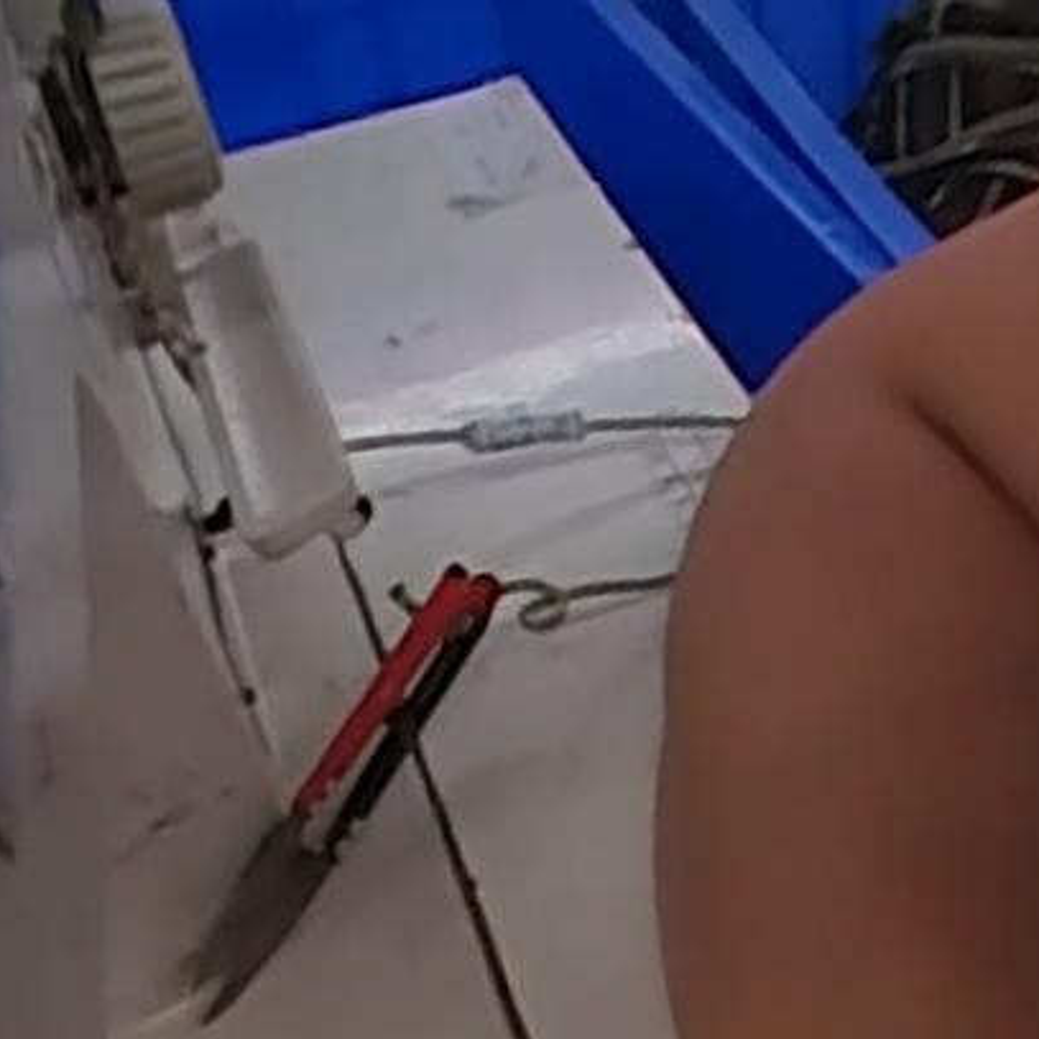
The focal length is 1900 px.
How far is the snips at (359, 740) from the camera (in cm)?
38.4
